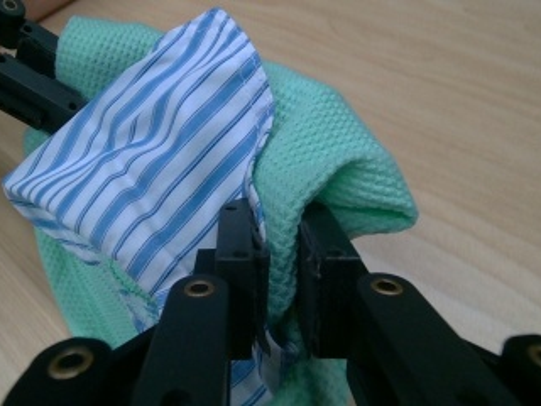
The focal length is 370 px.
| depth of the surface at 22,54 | 13.9 centimetres |
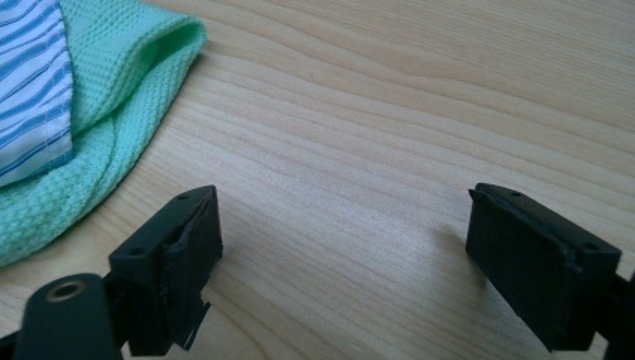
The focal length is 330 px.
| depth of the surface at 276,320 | 9.4 centimetres |
